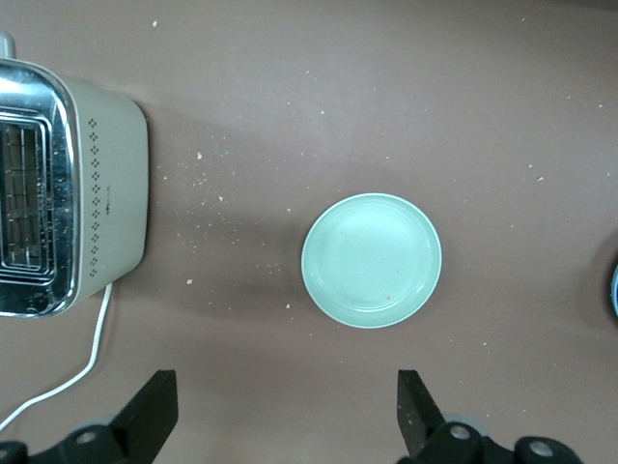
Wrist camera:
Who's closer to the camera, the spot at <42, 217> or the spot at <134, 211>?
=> spot at <42, 217>
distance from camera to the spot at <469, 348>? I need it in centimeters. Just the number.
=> 58.1
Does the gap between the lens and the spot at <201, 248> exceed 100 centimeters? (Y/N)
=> N.
